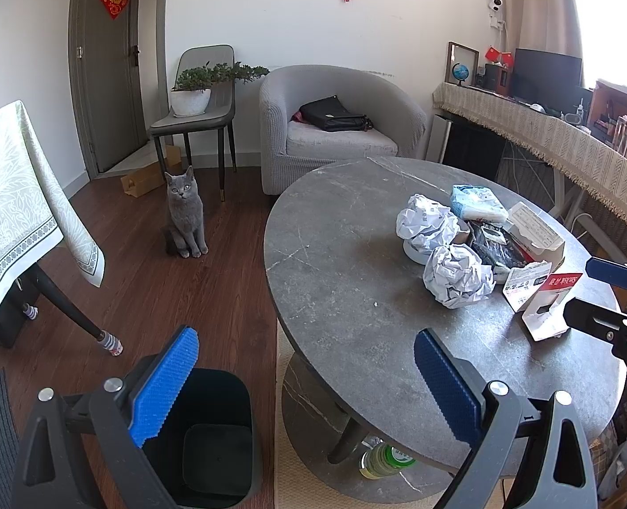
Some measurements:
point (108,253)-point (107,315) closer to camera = point (107,315)
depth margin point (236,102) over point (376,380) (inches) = 49.3
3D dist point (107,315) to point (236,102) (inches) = 52.3
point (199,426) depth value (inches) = 19.9
